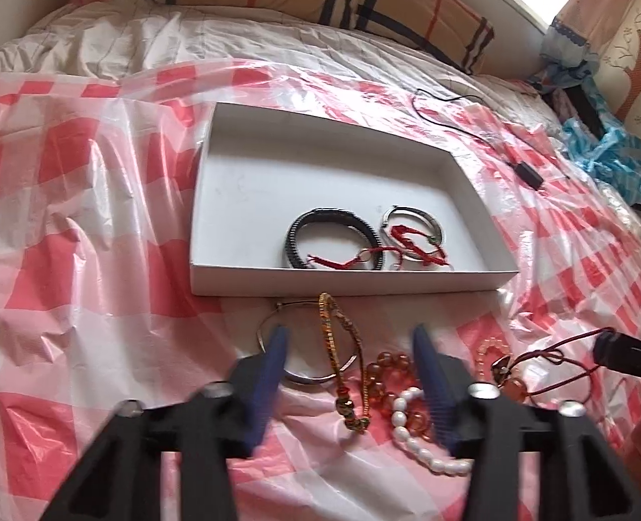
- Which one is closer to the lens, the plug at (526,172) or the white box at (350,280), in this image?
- the white box
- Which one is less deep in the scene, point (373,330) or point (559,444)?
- point (559,444)
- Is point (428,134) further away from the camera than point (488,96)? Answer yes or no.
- no
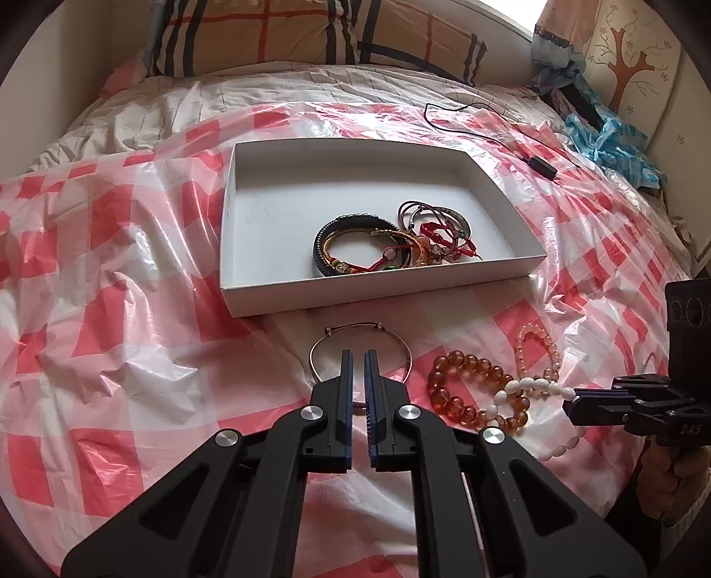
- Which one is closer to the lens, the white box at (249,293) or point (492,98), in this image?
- the white box at (249,293)
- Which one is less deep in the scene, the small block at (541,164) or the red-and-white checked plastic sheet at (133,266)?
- the red-and-white checked plastic sheet
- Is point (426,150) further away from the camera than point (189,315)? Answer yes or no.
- yes
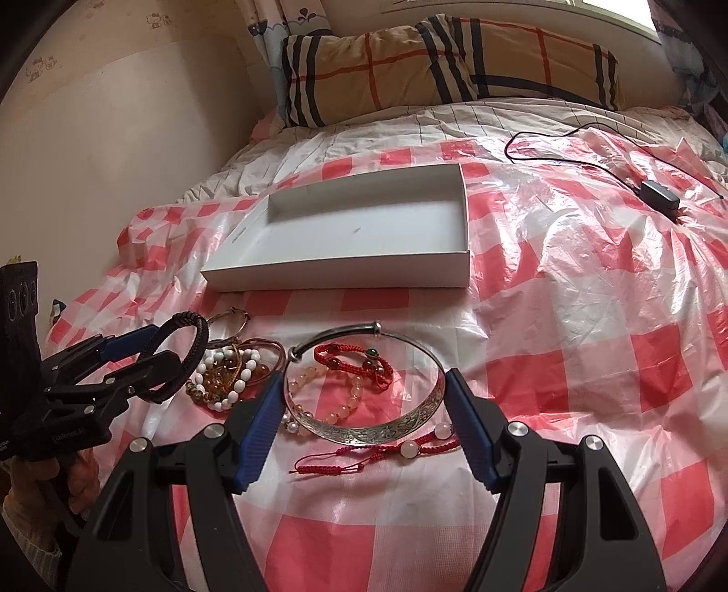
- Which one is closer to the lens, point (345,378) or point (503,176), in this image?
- point (345,378)
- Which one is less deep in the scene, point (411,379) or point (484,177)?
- point (411,379)
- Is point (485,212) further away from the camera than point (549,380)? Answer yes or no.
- yes
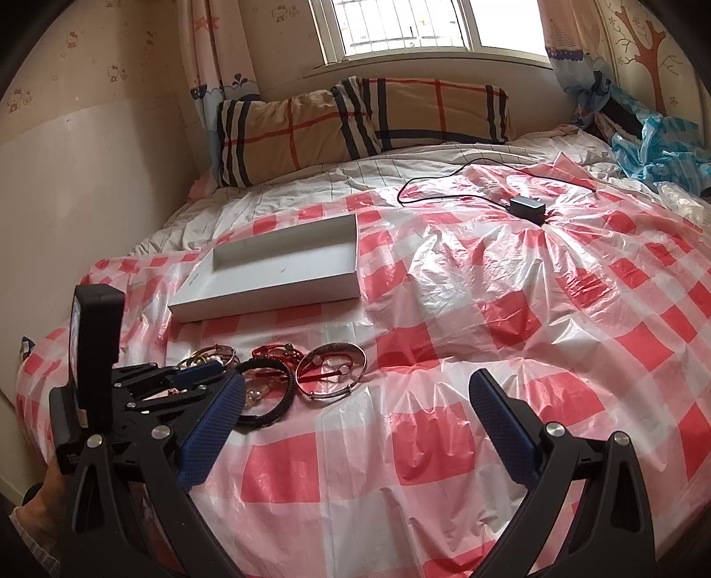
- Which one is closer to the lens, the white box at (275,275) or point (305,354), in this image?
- point (305,354)
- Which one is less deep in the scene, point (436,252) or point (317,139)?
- point (436,252)
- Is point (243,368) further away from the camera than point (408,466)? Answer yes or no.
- yes
